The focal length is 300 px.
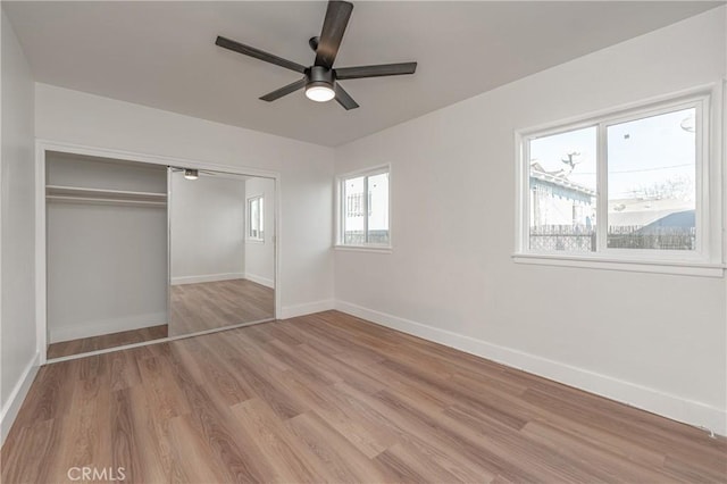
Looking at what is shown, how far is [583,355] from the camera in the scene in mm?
2361

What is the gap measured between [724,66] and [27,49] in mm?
4728

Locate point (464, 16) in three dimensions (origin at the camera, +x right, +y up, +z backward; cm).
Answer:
(64, 144, -192)

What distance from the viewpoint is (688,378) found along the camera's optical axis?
194 cm

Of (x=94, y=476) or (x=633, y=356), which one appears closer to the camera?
(x=94, y=476)

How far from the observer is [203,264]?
4.10m

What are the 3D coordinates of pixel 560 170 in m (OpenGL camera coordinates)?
(1.69, 0.61, -2.58)

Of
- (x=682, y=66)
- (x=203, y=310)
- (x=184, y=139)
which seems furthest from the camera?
(x=203, y=310)

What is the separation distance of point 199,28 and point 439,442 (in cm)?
306

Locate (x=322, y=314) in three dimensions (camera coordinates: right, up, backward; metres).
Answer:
(-0.63, -1.09, -4.54)

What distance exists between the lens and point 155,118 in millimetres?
3314

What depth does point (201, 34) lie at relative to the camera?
210 cm

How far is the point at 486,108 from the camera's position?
292 cm

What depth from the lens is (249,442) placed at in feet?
5.77

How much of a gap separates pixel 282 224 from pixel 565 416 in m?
3.70

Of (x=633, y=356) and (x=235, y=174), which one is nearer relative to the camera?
(x=633, y=356)

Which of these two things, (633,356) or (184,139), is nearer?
(633,356)

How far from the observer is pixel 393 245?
12.9ft

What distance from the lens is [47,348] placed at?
2.97 m

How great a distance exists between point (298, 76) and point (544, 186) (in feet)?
7.85

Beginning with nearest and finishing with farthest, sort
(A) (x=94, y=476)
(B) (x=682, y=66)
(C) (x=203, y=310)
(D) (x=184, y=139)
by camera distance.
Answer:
(A) (x=94, y=476) → (B) (x=682, y=66) → (D) (x=184, y=139) → (C) (x=203, y=310)

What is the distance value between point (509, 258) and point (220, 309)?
3801 millimetres

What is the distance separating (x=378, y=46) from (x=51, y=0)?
79.2 inches
